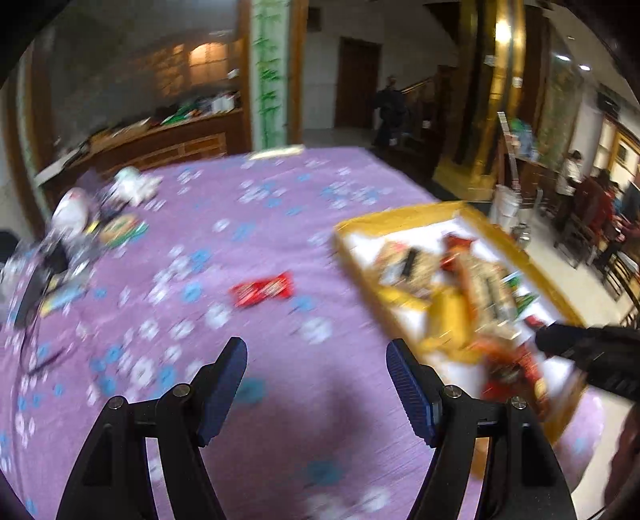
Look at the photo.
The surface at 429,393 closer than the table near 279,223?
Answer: yes
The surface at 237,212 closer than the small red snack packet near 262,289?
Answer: no
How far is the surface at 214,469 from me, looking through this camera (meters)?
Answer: 0.127 meters
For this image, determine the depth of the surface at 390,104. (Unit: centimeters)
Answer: 236.0 centimeters
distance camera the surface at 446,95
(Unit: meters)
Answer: 2.203 meters
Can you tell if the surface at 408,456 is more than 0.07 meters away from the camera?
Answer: yes
